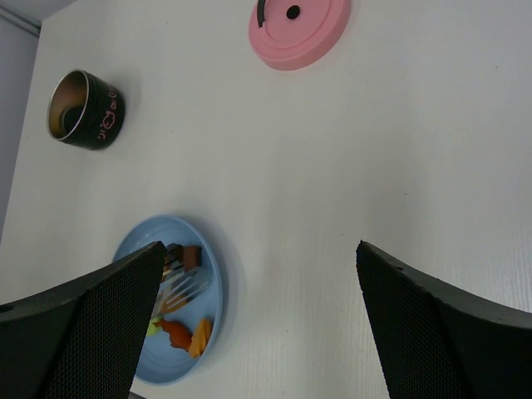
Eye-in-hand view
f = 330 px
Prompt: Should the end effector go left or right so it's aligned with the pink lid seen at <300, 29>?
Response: Right

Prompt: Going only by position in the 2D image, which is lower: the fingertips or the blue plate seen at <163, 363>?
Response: The blue plate seen at <163, 363>

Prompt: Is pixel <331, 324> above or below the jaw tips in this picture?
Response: Below

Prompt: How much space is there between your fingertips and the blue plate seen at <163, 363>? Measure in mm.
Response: 324 millimetres

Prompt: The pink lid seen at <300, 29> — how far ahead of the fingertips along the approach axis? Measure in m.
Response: 0.299 metres

